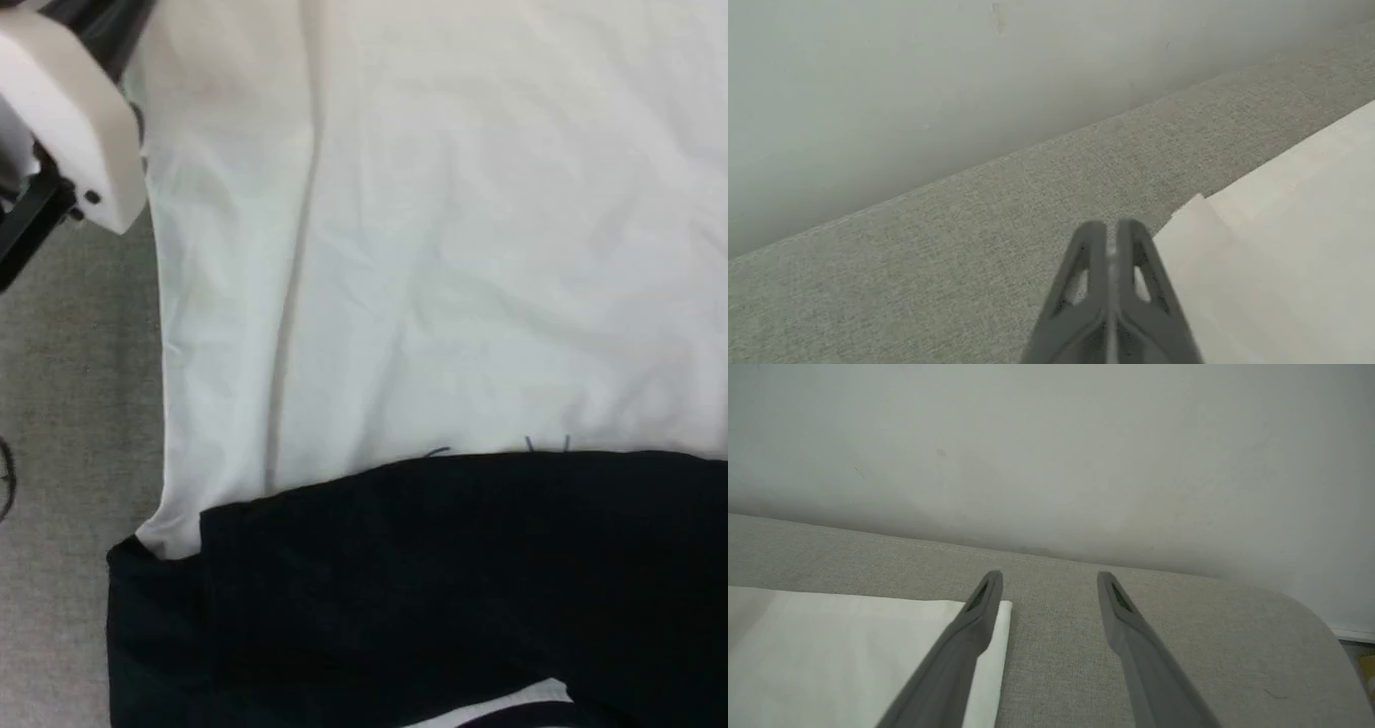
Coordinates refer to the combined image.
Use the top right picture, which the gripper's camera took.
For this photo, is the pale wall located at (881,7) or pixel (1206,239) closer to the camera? Depth-wise, of the pale wall located at (881,7) and pixel (1206,239), the nearer is pixel (1206,239).
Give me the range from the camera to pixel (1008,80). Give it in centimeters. The camera sees pixel (1008,80) at a depth of 32.9 cm.
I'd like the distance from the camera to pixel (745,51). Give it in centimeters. Looking through the camera, pixel (745,51) is about 26.0 cm away.
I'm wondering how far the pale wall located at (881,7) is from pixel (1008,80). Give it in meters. The distance separating pixel (1008,80) and the pale wall located at (881,7) is roughly 0.089 m.
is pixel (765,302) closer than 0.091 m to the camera no
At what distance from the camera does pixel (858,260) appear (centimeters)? The distance between the lens and pixel (858,260) is 22.0 cm.
